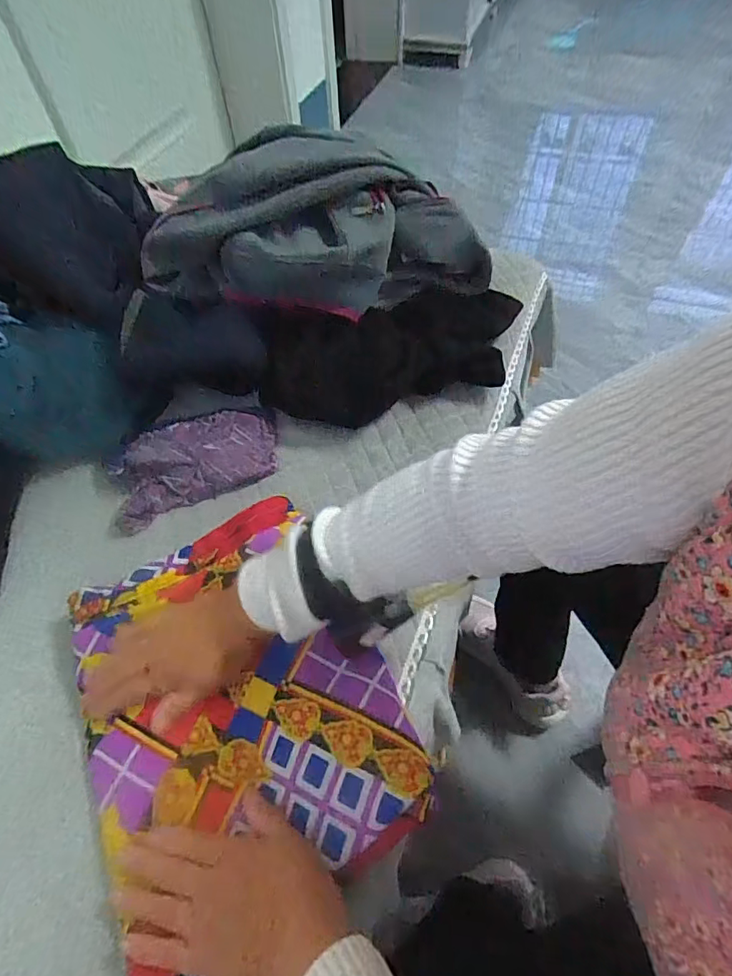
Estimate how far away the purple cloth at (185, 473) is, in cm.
54.2
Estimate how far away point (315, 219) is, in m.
0.511
